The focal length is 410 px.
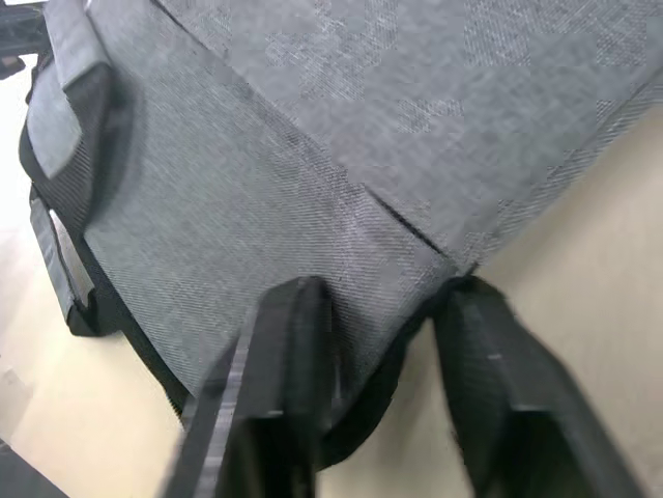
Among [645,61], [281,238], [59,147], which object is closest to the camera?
[645,61]

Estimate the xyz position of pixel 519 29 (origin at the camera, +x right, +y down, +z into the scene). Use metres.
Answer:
(0.038, -0.043, 0.080)

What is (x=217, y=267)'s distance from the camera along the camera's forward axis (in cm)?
10.9

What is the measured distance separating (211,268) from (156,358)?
32 mm

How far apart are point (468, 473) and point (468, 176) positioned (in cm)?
5.4

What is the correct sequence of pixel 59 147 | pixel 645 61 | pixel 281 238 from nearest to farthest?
pixel 645 61, pixel 281 238, pixel 59 147

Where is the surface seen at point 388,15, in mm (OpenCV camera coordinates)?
(13, -52, 91)

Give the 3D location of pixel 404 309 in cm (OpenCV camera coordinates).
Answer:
(1.5, 1.3, 8.1)

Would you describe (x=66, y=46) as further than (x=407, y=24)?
Yes

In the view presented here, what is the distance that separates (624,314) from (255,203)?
93 mm

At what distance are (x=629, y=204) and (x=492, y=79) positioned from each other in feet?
0.152

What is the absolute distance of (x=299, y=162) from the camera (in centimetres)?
10.1

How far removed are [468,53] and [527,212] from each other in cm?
3.5

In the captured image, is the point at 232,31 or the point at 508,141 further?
the point at 232,31

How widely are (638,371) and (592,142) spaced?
0.051 meters

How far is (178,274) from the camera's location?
11.4 cm

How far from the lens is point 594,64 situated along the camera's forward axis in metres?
0.076

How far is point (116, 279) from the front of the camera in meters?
0.126

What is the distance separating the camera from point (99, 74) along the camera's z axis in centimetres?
14.0

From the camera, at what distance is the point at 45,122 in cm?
15.8

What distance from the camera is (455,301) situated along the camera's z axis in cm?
7.1

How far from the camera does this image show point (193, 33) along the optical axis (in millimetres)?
123

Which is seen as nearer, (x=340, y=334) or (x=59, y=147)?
(x=340, y=334)
